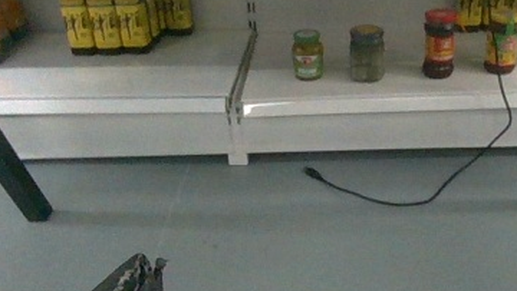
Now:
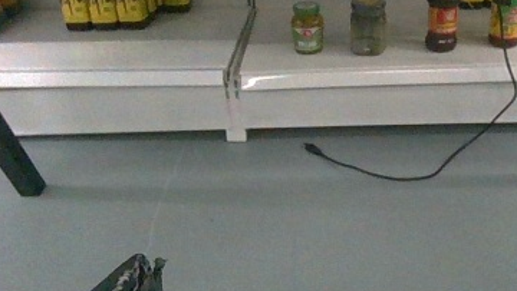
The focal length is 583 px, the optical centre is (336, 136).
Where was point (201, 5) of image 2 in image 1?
[203, 28]
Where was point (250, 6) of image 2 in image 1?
[251, 29]
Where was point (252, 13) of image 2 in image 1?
[253, 36]
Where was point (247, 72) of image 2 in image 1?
[249, 99]
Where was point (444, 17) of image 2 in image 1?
[441, 46]
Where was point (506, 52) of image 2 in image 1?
[501, 79]
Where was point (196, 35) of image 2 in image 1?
[198, 59]
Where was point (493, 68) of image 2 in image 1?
[488, 95]
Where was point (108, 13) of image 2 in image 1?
[112, 38]
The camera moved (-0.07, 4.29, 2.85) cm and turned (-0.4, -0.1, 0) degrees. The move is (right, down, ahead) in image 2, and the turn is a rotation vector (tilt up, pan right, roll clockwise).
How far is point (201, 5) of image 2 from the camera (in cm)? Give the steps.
In image 1: (203, 28)
Lens distortion: small
With the camera's turn undone = (203, 28) rotated by (0.4, 0.1, 0) degrees = (204, 24)
Disparity in y = 24 − 5 = 19 px
Pixels from centre = 24 − 136 = -112 px
Depth = (focal length × move down − pixels from centre × move ahead) / disparity = (583 × 4.29 − (-112) × 2.85) / 19 = (2501.07 − (-319.2)) / 19 = 2820.27 / 19 = 148.4 cm
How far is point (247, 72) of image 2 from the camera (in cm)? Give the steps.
In image 1: (249, 99)
Lens distortion: small
With the camera's turn undone = (249, 99) rotated by (0.4, 0.1, 0) degrees = (250, 95)
Disparity in y = 95 − 72 = 23 px
Pixels from centre = 95 − 136 = -41 px
Depth = (focal length × move down − pixels from centre × move ahead) / disparity = (583 × 4.29 − (-41) × 2.85) / 23 = (2501.07 − (-116.85)) / 23 = 2617.92 / 23 = 113.8 cm
